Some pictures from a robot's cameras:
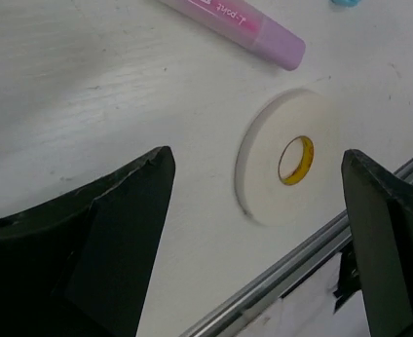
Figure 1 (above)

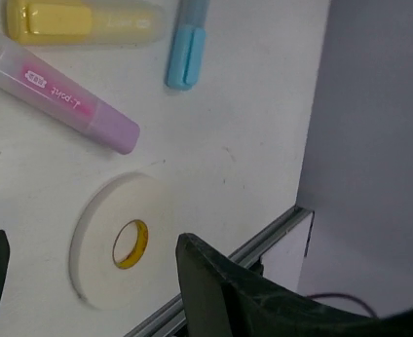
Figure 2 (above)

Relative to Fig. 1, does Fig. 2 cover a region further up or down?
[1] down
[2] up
[2]
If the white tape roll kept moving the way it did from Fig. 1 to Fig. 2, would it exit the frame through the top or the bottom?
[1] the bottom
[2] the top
[1]
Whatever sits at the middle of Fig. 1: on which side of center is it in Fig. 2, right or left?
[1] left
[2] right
[1]
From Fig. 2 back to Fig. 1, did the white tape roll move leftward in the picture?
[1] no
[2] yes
[1]
